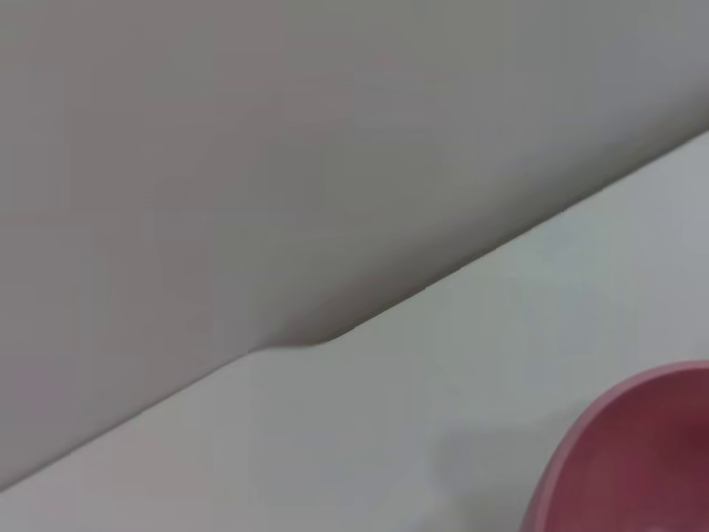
Q: The spot at 495,330 — depth? (Unit: cm) No need to be exact.
A: About 38 cm.
Q: Quick one: depth of the spot at 209,57? (Unit: cm) No need to be exact.
A: About 27 cm.
Q: What depth does the camera see the spot at 407,444 at? (Unit: cm) No need to be exact.
A: About 35 cm.
Q: What distance is the spot at 674,207 from the camera at? (Unit: cm) No need to be exact.
A: About 40 cm.
Q: What's the depth to the spot at 690,109? (Unit: cm) No need to be exact.
A: About 45 cm.
